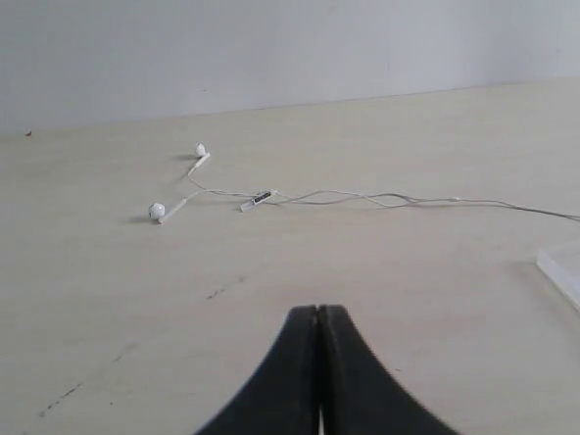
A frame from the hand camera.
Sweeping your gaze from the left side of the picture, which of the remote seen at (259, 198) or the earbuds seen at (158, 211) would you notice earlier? The earbuds
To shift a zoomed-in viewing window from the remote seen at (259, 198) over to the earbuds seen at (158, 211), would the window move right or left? Left
